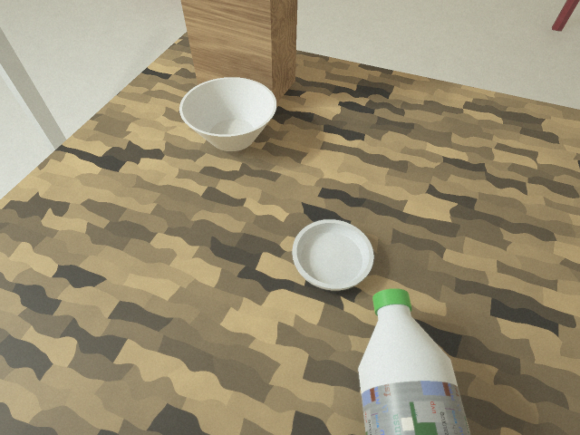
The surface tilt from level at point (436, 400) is 11°.
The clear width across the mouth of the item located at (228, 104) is 10.9 cm.
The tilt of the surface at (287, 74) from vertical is 0°.
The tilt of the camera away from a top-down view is 37°.
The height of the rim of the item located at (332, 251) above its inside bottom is 1.0 cm.
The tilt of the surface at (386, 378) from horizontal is 40°.
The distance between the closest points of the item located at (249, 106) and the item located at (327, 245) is 12.5 cm.
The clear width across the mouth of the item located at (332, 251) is 7.1 cm.
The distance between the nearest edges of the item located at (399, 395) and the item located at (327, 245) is 2.7 cm.
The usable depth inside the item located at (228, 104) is 4.3 cm.
